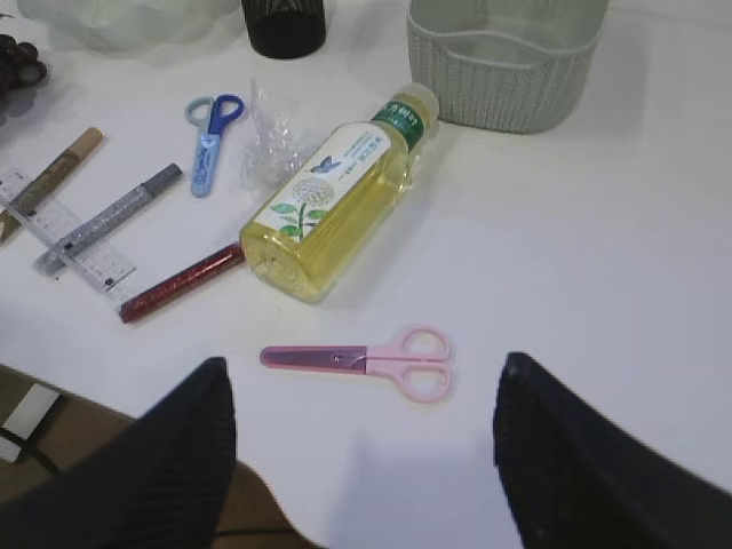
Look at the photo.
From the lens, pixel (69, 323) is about 0.39m away.
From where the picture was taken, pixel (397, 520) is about 0.31m away.
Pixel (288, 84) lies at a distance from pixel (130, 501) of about 0.52m.
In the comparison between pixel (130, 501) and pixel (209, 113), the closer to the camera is pixel (130, 501).
